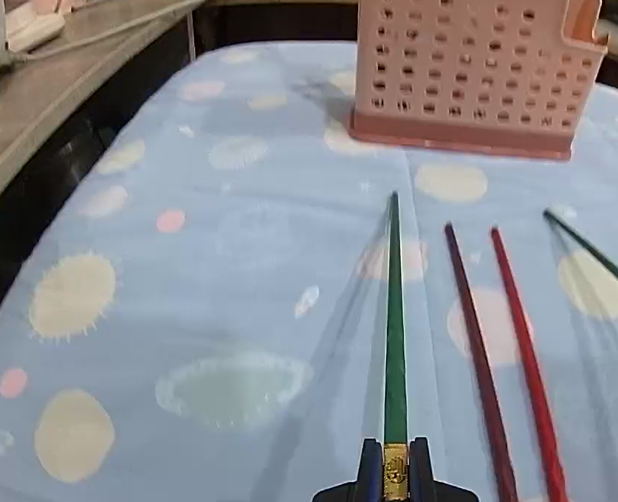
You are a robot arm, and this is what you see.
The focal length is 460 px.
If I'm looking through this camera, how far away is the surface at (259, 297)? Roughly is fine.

roughly 24 cm

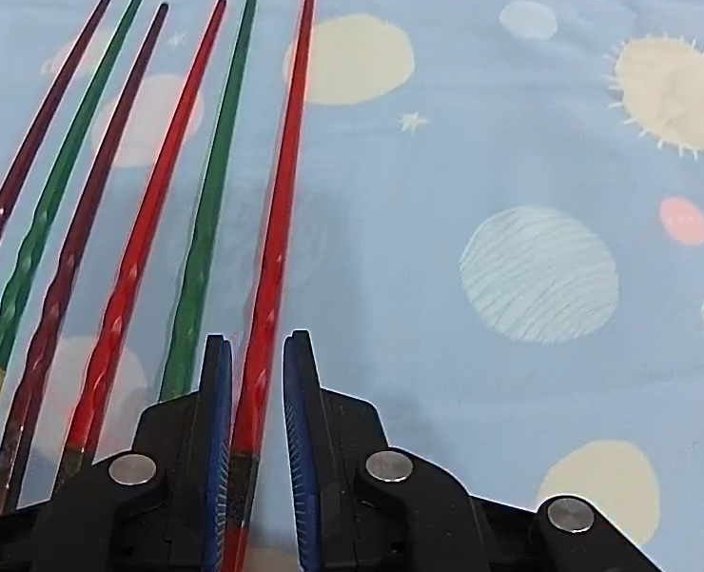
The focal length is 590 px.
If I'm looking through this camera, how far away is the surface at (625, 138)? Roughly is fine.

roughly 19 cm

